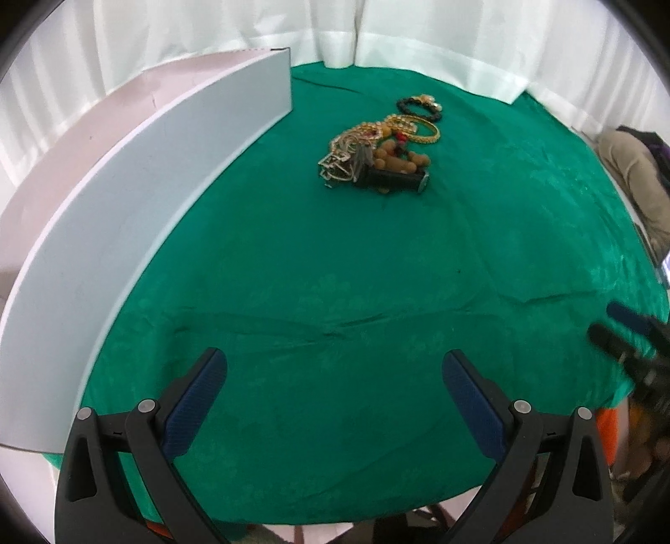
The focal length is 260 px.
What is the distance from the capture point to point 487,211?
24.4 cm

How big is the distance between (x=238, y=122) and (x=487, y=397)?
294 mm

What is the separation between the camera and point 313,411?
0.503 ft

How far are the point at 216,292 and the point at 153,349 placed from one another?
72 mm

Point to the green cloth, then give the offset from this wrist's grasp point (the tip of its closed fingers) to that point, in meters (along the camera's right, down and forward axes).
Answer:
(335, 272), offset (0.003, -0.039, 0.070)

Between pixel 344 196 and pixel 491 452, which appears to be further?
pixel 344 196

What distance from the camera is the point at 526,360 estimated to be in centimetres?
17.3

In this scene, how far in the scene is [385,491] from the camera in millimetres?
128

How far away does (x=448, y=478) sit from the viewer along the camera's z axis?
0.13 m

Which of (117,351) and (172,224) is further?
(172,224)

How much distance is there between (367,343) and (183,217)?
20.3 cm

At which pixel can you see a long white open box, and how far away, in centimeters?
[138, 201], 15.0 centimeters

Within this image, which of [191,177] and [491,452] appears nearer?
[491,452]

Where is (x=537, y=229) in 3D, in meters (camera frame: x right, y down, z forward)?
(0.255, -0.060, 0.241)

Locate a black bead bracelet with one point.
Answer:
(417, 105)

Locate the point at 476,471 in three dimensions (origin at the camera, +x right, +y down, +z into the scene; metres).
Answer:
(0.110, 0.146, 0.132)

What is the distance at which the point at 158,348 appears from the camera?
16.3 cm

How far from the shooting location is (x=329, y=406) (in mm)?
155

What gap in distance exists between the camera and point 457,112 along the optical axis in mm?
349

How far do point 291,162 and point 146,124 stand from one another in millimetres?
161
